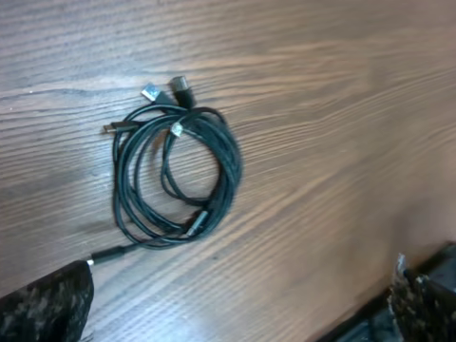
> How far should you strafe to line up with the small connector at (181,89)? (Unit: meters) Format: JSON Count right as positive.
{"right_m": -0.062}
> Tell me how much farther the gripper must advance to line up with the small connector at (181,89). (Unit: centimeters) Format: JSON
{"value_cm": 23.0}
